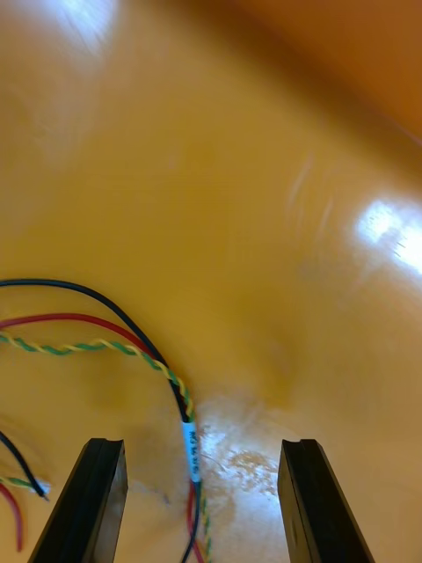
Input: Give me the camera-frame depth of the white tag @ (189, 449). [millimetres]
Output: 114 mm.
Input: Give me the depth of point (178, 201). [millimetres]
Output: 94 mm.
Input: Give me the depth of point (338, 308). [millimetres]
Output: 103 mm.
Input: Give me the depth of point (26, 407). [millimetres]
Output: 113 mm.
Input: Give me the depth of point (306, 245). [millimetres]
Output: 98 mm.
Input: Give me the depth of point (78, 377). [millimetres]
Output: 110 mm.
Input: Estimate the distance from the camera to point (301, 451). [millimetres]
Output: 97 mm.
